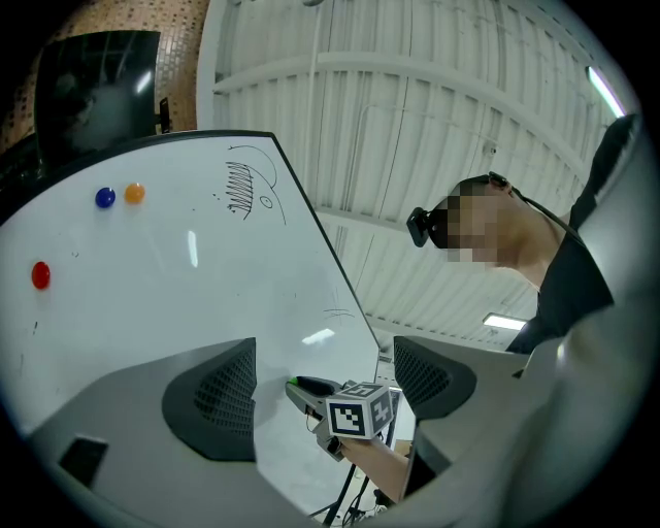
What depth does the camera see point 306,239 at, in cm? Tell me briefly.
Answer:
45.4 cm or so.
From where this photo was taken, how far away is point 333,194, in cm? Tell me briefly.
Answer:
Its depth is about 159.8 cm.
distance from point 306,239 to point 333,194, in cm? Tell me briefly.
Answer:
About 132.8 cm apart.
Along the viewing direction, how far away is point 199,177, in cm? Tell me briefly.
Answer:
I'd say 20.6 cm.
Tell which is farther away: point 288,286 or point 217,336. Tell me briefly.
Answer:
It would be point 288,286.
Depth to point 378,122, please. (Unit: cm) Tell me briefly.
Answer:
The depth is 106.0 cm.
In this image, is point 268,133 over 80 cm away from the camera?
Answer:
Nope
